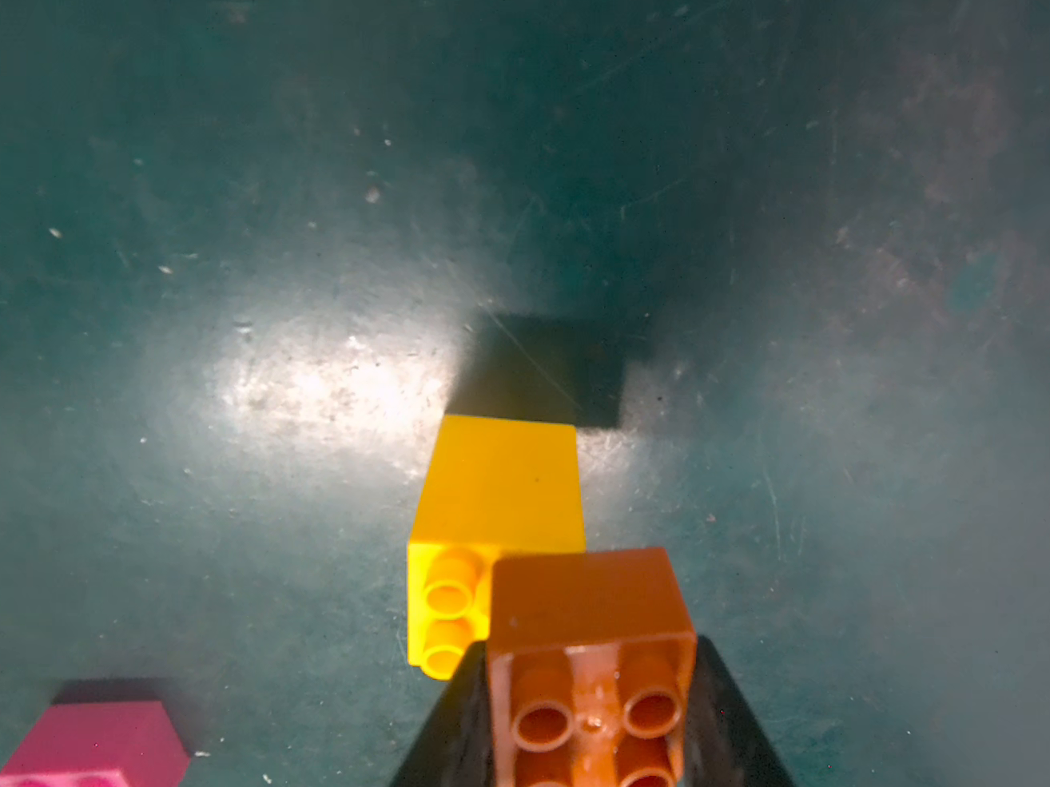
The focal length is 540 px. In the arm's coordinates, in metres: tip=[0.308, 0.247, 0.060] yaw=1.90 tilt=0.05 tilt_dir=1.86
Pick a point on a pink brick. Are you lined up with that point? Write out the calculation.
Pink brick: pixel (92, 777)
Where the gripper would land: (574, 676)
Gap right in the picture ≈ -0.133 m
Gap up in the picture ≈ -0.074 m
Picture right, in the arm's axes = (cos(yaw), sin(yaw)) = (cos(1.90), sin(1.90)) = (-0.323, 0.946)
Picture up, in the arm's axes = (-sin(yaw), cos(yaw)) = (-0.946, -0.323)
Move = gap right × picture right + gap up × picture up = -0.133 × (-0.323, 0.946) + (-0.074) × (-0.946, -0.323) = (0.113, -0.102) m
New position = tip + move = (0.308, 0.247) + (0.113, -0.102) = (0.421, 0.145) m
Length of the move = √(0.113² + (-0.102)²) = 0.152 m
Lined up (within 0.02 m)? 0.152 ≥ 0.02, so no
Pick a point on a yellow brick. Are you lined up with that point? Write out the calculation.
Yellow brick: pixel (502, 481)
Where the gripper would land: (574, 676)
Gap right in the picture ≈ -0.013 m
Gap up in the picture ≈ 0.019 m
Picture right, in the arm's axes = (cos(yaw), sin(yaw)) = (cos(1.90), sin(1.90)) = (-0.323, 0.946)
Picture up, in the arm's axes = (-sin(yaw), cos(yaw)) = (-0.946, -0.323)
Move = gap right × picture right + gap up × picture up = -0.013 × (-0.323, 0.946) + 0.019 × (-0.946, -0.323) = (-0.014, -0.018) m
New position = tip + move = (0.308, 0.247) + (-0.014, -0.018) = (0.294, 0.229) m
Length of the move = √((-0.014)² + (-0.018)²) = 0.023 m
Lined up (within 0.02 m)? 0.023 ≥ 0.02, so no
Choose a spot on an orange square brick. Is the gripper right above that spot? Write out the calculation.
Orange square brick: pixel (592, 637)
Where the gripper would land: (574, 676)
Gap right in the picture ≈ 0.002 m
Gap up in the picture ≈ 0.025 m
Picture right, in the arm's axes = (cos(yaw), sin(yaw)) = (cos(1.90), sin(1.90)) = (-0.323, 0.946)
Picture up, in the arm's axes = (-sin(yaw), cos(yaw)) = (-0.946, -0.323)
Move = gap right × picture right + gap up × picture up = 0.002 × (-0.323, 0.946) + 0.025 × (-0.946, -0.323) = (-0.024, -0.006) m
New position = tip + move = (0.308, 0.247) + (-0.024, -0.006) = (0.284, 0.241) m
Length of the move = √((-0.024)² + (-0.006)²) = 0.025 m
Lined up (within 0.02 m)? 0.025 ≥ 0.02, so no
